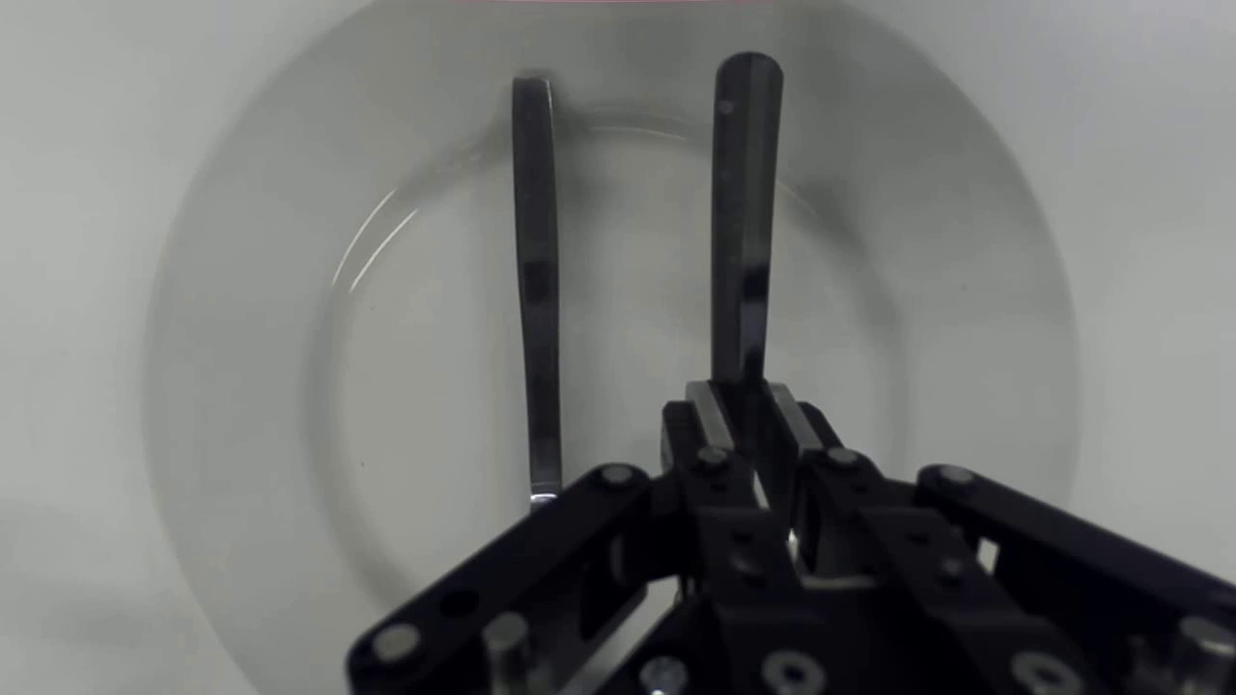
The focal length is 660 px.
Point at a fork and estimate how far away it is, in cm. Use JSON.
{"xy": [744, 192], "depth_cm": 15.8}
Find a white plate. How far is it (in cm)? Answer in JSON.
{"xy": [984, 291], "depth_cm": 18.2}
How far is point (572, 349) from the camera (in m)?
0.200
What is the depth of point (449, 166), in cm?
19.1
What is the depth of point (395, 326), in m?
0.200
